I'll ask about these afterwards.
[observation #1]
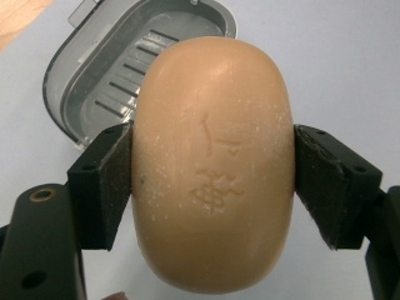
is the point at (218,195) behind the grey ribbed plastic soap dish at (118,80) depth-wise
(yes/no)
No
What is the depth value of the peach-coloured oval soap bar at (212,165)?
The peach-coloured oval soap bar at (212,165) is at a depth of 7.9 cm.
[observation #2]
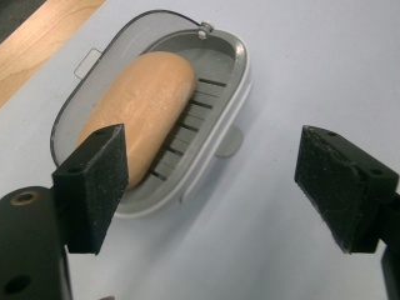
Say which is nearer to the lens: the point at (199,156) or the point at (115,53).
Comparing the point at (199,156) and the point at (115,53), the smaller distance from the camera belongs to the point at (199,156).
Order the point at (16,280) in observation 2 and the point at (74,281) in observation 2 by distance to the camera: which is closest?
Between the point at (16,280) in observation 2 and the point at (74,281) in observation 2, the lens is nearest to the point at (16,280) in observation 2.
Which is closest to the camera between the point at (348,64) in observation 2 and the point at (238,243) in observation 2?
Comparing the point at (348,64) in observation 2 and the point at (238,243) in observation 2, the smaller distance from the camera belongs to the point at (238,243) in observation 2.
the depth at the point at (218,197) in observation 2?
Measured from the camera, the point at (218,197) in observation 2 is 19.6 cm away.
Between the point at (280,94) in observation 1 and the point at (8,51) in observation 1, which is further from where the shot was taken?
Depth comparison of the point at (8,51) in observation 1 and the point at (280,94) in observation 1: the farther is the point at (8,51) in observation 1.
